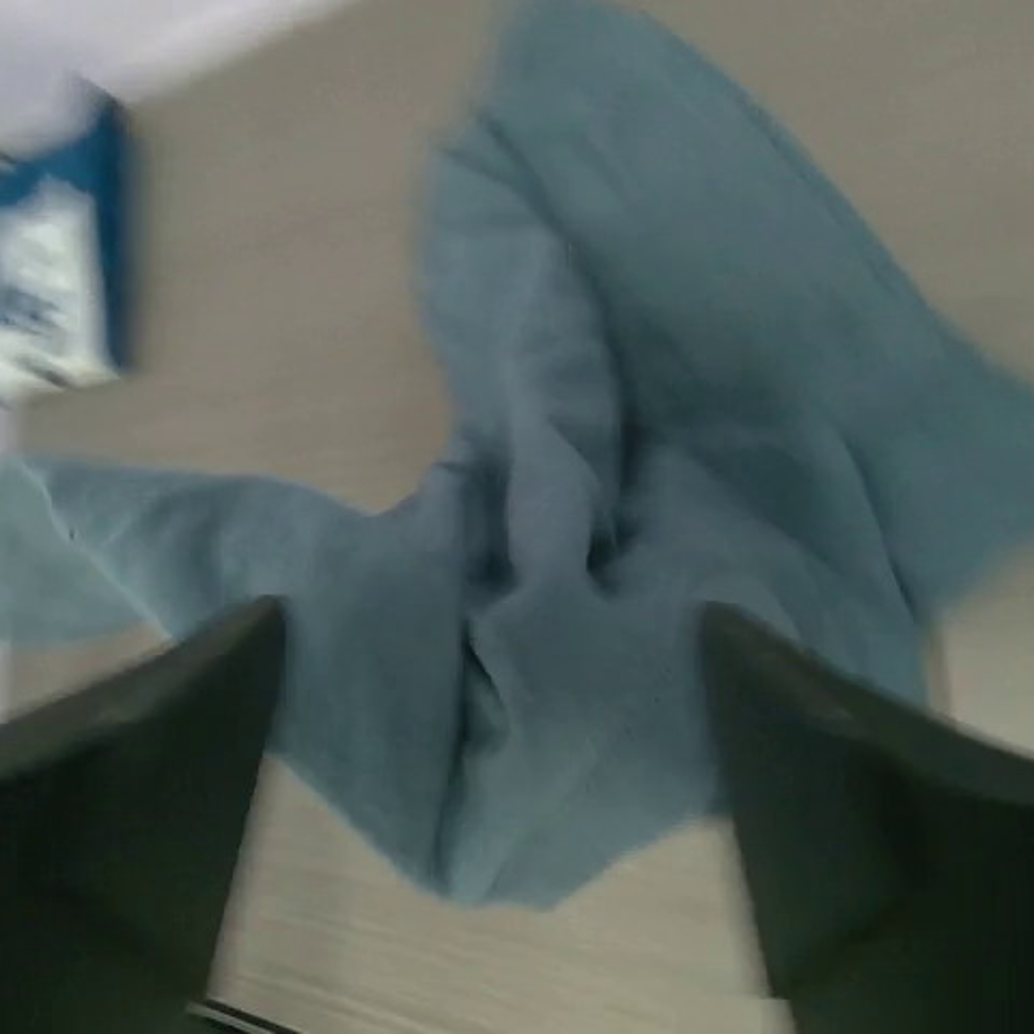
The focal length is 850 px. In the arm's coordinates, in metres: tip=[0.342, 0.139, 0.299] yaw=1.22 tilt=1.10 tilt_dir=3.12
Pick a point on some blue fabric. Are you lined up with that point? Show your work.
Blue fabric: pixel (636, 291)
Spot straight below the gripper: (830, 625)
Offset right in the image ~ -0.082 m
Offset up in the image ~ 0.168 m
Image right, in the arm's axes = (cos(yaw), sin(yaw)) = (cos(1.22), sin(1.22)) = (0.344, 0.939)
Image up, in the arm's axes = (-sin(yaw), cos(yaw)) = (-0.939, 0.344)
Move = offset right * image right + offset up * image up = -0.082 * (0.344, 0.939) + 0.168 * (-0.939, 0.344) = (-0.186, -0.019) m
New position = tip + move = (0.342, 0.139) + (-0.186, -0.019) = (0.156, 0.120) m
Distance to move = sqrt((-0.186)**2 + (-0.019)**2) = 0.187 m
Lined up (within 0.02 m)? 0.187 >= 0.02, so no
